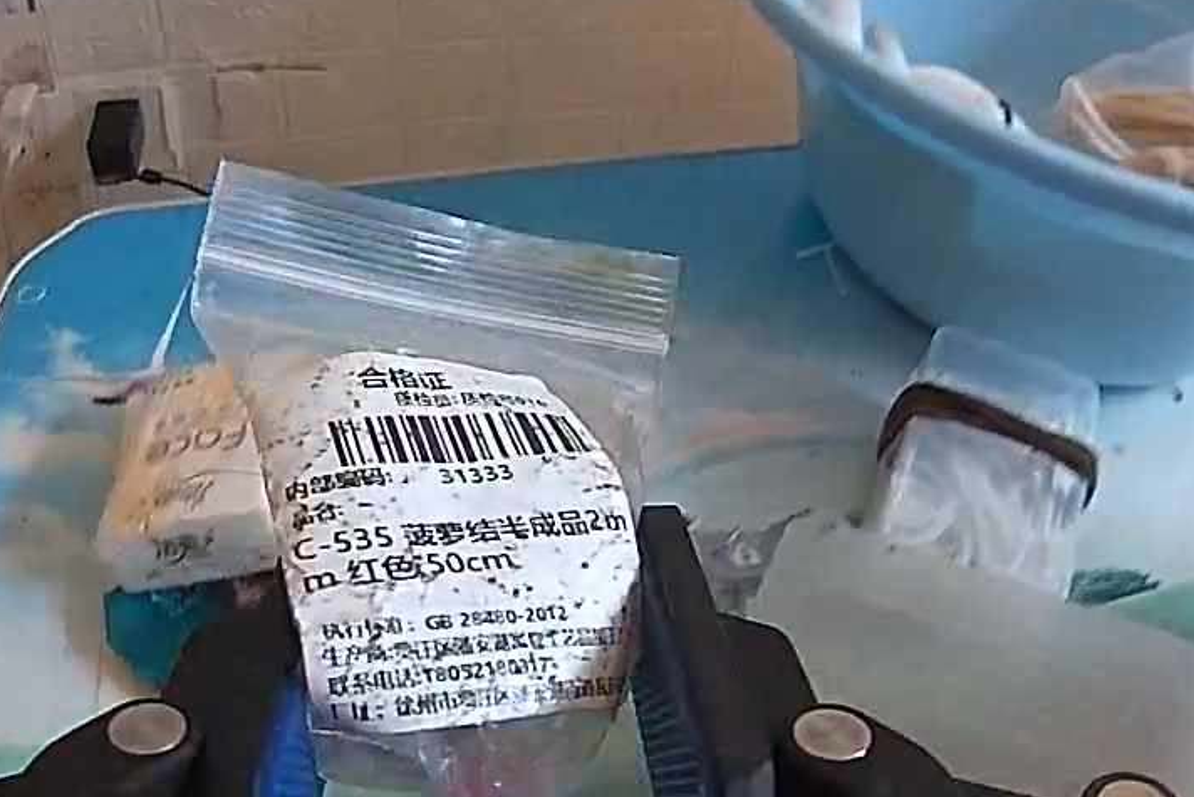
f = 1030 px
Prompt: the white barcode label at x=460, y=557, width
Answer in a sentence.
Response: A gripper closing on the white barcode label at x=460, y=557 needs an opening of about 3.6 centimeters.

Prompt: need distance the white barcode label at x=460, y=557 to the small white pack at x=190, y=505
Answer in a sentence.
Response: The Euclidean distance from the white barcode label at x=460, y=557 to the small white pack at x=190, y=505 measures 13.3 centimeters.

